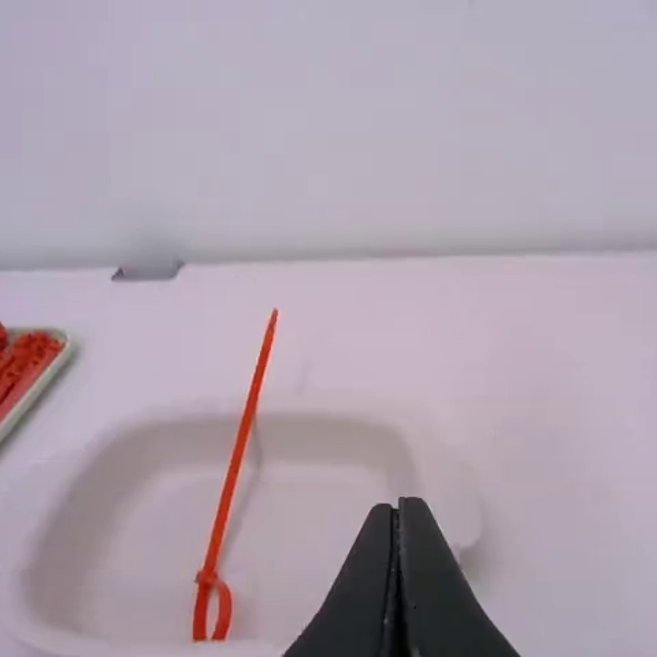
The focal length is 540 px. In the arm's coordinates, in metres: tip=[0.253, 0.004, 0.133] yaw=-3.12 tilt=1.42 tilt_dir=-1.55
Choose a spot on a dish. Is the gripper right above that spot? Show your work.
Dish: at (452, 482)
Where the gripper would land: below the picture
Offset right in the picture ~ 0.026 m
Offset up in the picture ~ 0.130 m
Picture right, in the arm's axes = (cos(yaw), sin(yaw)) = (cos(-3.12), sin(-3.12)) = (-1.000, -0.022)
Picture up, in the arm's axes = (-sin(yaw), cos(yaw)) = (0.022, -1.000)
Move = offset right * picture right + offset up * picture up = 0.026 * (-1.000, -0.022) + 0.130 * (0.022, -1.000) = (-0.023, -0.131) m
Target = tip + move = (0.253, 0.004) + (-0.023, -0.131) = (0.230, -0.127) m
Distance to move = sqrt((-0.023)**2 + (-0.131)**2) = 0.133 m
Lined up (within 0.02 m)? 0.133 >= 0.02, so no
